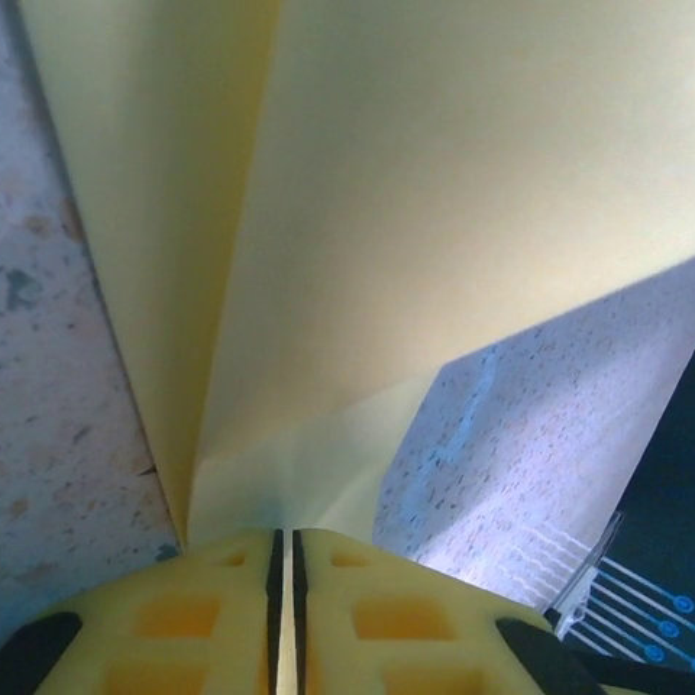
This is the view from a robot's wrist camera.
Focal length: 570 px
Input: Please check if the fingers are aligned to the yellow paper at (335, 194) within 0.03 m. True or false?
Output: False
